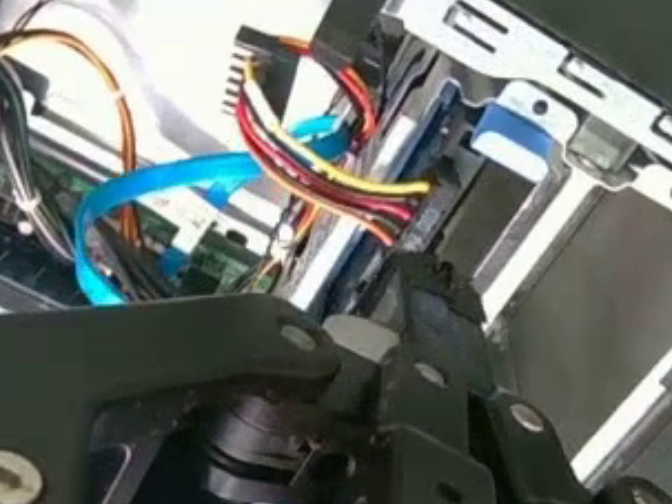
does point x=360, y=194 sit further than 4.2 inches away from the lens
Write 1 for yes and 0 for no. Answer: 1
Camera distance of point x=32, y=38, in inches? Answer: 12.9
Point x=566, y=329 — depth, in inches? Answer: 12.4
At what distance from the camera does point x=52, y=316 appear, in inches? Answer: 3.6
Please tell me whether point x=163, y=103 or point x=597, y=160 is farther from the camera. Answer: point x=163, y=103
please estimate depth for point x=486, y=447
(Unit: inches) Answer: 4.7
